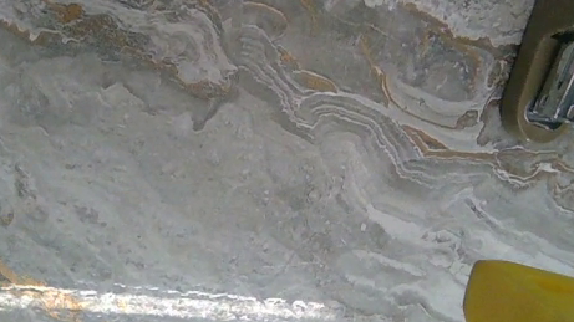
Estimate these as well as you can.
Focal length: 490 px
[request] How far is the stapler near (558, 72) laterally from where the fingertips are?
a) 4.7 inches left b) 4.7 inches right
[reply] b
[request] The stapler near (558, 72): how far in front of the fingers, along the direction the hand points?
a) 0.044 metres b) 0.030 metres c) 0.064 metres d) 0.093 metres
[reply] d
